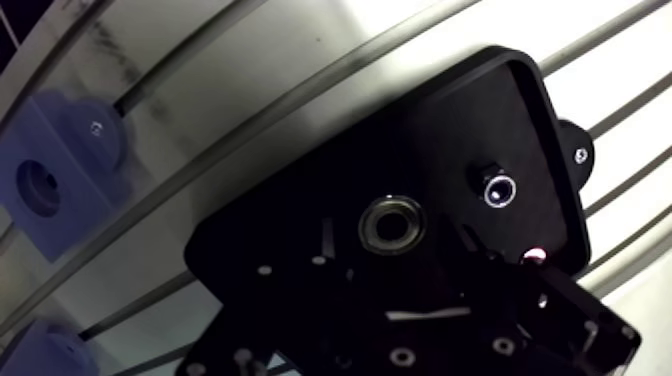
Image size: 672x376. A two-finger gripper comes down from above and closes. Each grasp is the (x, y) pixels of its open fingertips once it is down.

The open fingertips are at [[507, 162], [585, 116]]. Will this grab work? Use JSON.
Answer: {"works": true}

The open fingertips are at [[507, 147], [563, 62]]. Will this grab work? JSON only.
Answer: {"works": true}

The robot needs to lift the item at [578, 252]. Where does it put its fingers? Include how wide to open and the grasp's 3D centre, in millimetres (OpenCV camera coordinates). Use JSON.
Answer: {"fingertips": [[520, 146], [555, 75]], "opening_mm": 41, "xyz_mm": [107, -40, 165]}

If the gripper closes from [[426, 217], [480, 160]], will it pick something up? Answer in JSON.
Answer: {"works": false, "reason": "slips"}

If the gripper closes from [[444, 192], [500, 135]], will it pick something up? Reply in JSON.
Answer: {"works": false, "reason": "slips"}

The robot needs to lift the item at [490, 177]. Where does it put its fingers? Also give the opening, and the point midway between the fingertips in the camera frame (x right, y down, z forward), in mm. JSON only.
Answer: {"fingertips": [[466, 211], [517, 154]], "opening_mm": 40, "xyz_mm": [87, -4, 182]}

